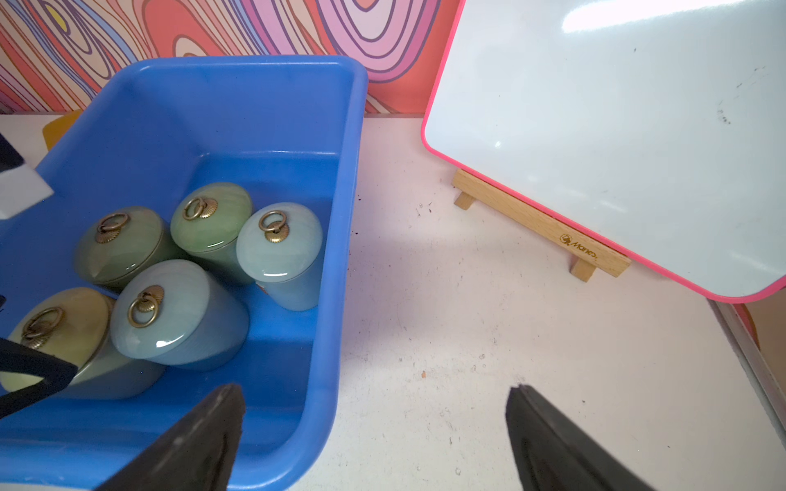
Would turning the camera left reduce the error in centring the tea canister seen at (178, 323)? yes
Sliding the tea canister straight sideways out of the frame, which way is the shorter trip, left or right? left
